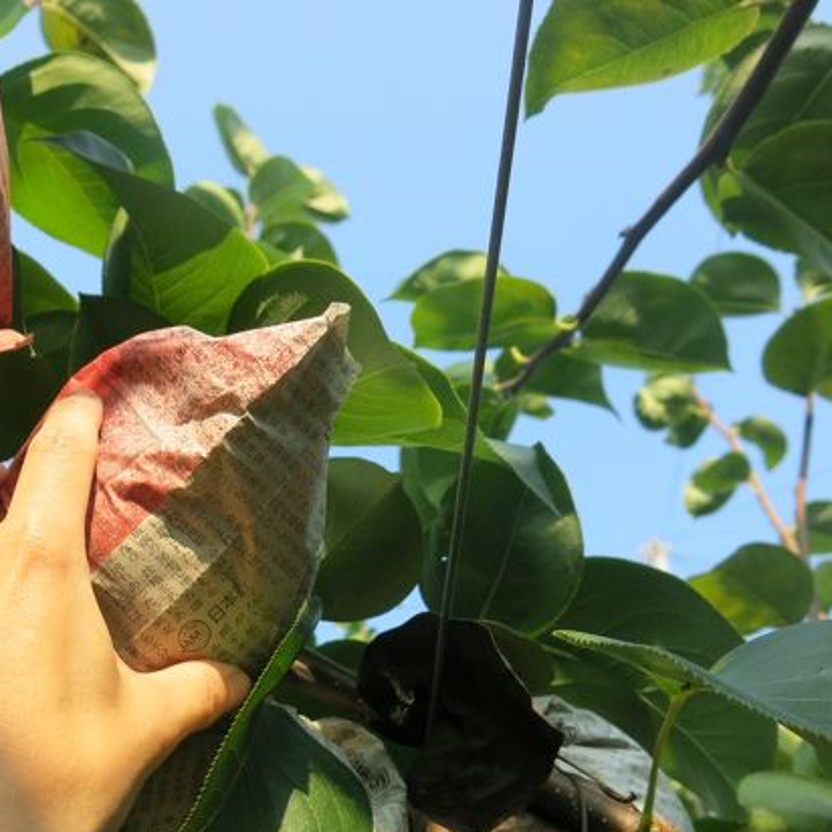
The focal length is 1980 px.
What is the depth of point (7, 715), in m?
0.649
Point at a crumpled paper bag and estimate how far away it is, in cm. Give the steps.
Location: (213, 483)
Opposite edges: (164, 665), (249, 334)
Span in pixels = √((249 − 164)² + (665 − 334)²) = 342 px
Physical span ≈ 12.3 cm
Distance from the camera = focal length × physical span / span in pixels = 1980 × 12.3 / 342 = 71.2 cm
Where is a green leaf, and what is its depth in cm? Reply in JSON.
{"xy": [277, 804], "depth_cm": 72.7}
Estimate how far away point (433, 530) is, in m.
0.964
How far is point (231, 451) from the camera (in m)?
0.703
